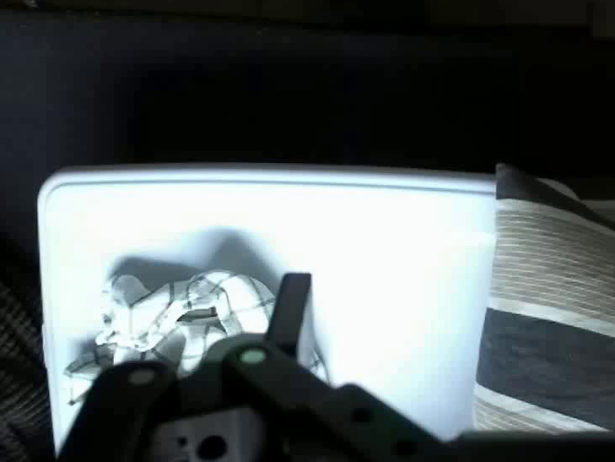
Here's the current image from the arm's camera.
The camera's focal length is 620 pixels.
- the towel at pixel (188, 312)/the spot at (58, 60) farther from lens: spot at (58, 60)
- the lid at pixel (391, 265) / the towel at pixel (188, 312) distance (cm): 22.6
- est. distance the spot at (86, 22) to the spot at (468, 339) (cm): 59.9
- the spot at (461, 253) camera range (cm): 61.0
